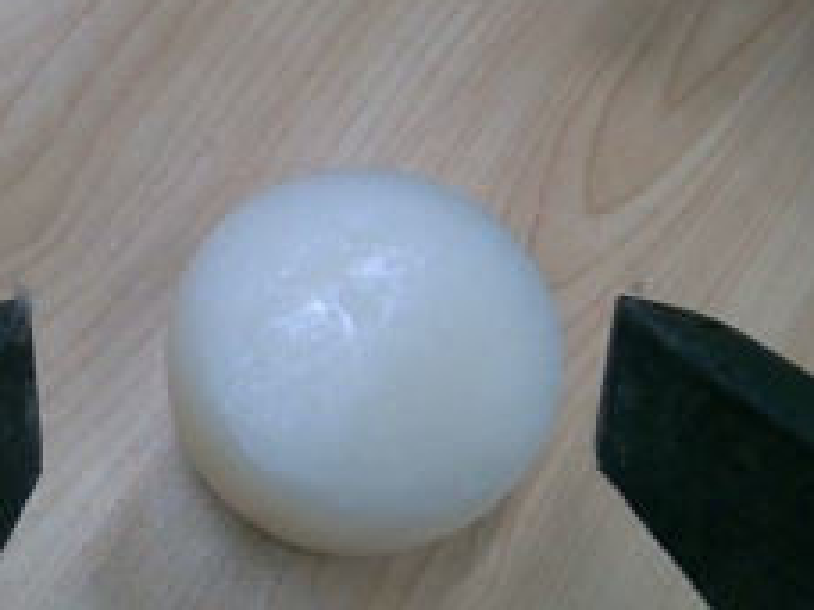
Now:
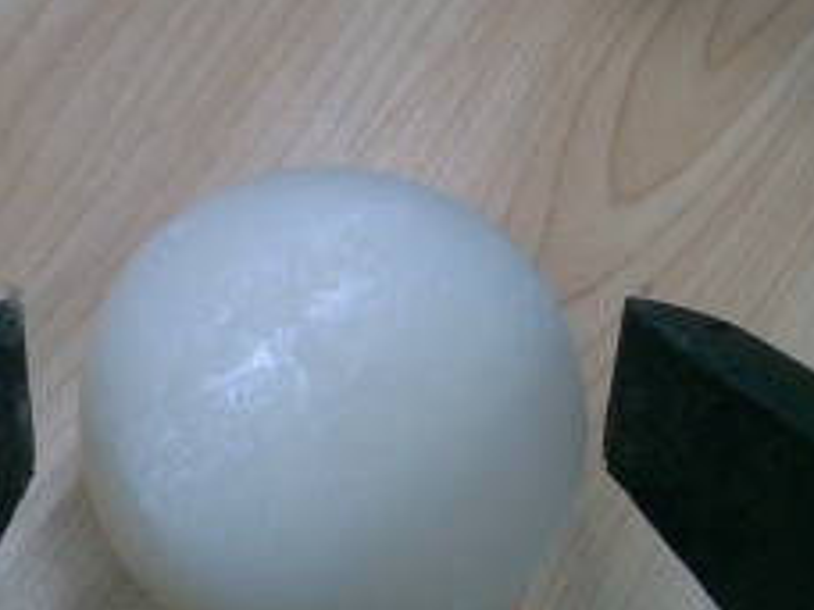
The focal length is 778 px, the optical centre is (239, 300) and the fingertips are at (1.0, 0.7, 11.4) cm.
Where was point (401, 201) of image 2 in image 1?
[421, 192]
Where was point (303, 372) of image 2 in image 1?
[346, 316]
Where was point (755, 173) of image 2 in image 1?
[705, 191]
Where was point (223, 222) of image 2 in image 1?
[282, 206]
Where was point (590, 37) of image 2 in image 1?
[570, 81]
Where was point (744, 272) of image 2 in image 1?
[695, 270]
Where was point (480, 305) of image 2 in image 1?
[481, 269]
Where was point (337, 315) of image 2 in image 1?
[372, 275]
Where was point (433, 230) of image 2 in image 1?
[447, 214]
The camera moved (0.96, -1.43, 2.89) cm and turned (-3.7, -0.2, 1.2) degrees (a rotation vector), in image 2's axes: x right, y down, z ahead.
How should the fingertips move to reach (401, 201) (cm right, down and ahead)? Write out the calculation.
In image 1: (421, 192)
Lens distortion: small
With the camera's turn undone = (421, 192) rotated by (3.7, 0.2, -1.2) degrees = (423, 136)
Shift in y = 136 − 201 = -65 px
Pixels from centre = 136 − 300 = -164 px
Depth = (focal length × move down − pixels from centre × move ahead) / shift = (778 × (-1.43) − (-164) × 2.89) / (-65) = (-1112.54 − (-473.96)) / (-65) = -638.58 / (-65) = 9.8 cm
Right of the camera = (x − centre x) × depth / focal length = (401 − 239) × 9.8 / 778 = 2.0 cm
Down from the camera = (y − centre y) × depth / focal length = (201 − 300) × 9.8 / 778 = -1.2 cm
Offset = (right, down, depth) − fingertips = (2.0, -1.2, 9.8) − (1.0, 0.7, 11.4) = (1.0, -1.9, -1.6) cm
Is that point where the fingertips would close? no
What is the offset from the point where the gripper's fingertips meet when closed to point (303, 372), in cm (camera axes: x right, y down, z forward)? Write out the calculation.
In image 1: (346, 316)
Lens distortion: small
With the camera's turn undone = (346, 316) rotated by (3.7, 0.2, -1.2) degrees = (349, 263)
Shift in y = 263 − 372 = -109 px
Pixels from centre = 263 − 300 = -37 px
Depth = (focal length × move down − pixels from centre × move ahead) / shift = (778 × (-1.43) − (-37) × 2.89) / (-109) = (-1112.54 − (-106.93)) / (-109) = -1005.61 / (-109) = 9.2 cm
Right of the camera = (x − centre x) × depth / focal length = (303 − 239) × 9.2 / 778 = 0.8 cm
Down from the camera = (y − centre y) × depth / focal length = (372 − 300) × 9.2 / 778 = 0.9 cm
Offset = (right, down, depth) − fingertips = (0.8, 0.9, 9.2) − (1.0, 0.7, 11.4) = (-0.2, 0.2, -2.2) cm
Is that point where the fingertips would close? yes
